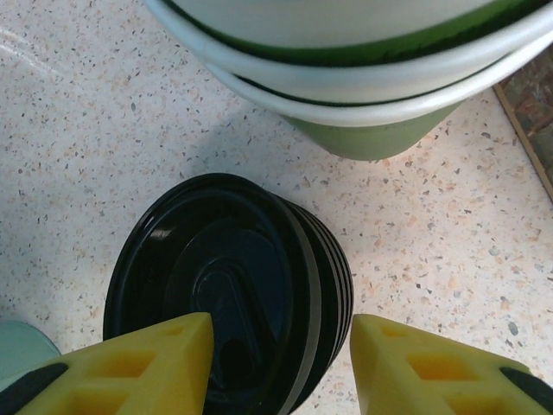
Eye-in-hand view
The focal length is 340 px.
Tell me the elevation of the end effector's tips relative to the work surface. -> Approximately 79 millimeters
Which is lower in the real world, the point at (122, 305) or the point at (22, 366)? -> The point at (22, 366)
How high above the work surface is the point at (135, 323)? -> Approximately 53 millimeters
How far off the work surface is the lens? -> Approximately 171 millimeters
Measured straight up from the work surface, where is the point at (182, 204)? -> Approximately 54 millimeters
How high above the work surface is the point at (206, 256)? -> Approximately 42 millimeters
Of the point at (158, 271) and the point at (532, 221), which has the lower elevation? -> The point at (532, 221)
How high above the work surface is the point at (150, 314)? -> Approximately 48 millimeters
